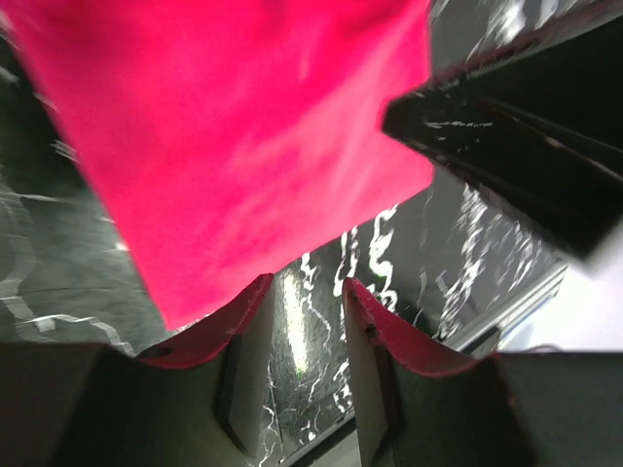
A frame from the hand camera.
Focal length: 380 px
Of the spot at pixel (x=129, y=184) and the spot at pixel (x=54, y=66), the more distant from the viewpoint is the spot at pixel (x=129, y=184).
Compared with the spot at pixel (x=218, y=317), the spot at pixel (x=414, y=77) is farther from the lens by 0.14 metres.
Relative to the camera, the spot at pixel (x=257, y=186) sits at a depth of 0.21 metres.
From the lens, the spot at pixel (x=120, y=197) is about 0.17 metres away.
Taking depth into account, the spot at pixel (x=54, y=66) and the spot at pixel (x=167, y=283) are 0.11 metres apart.
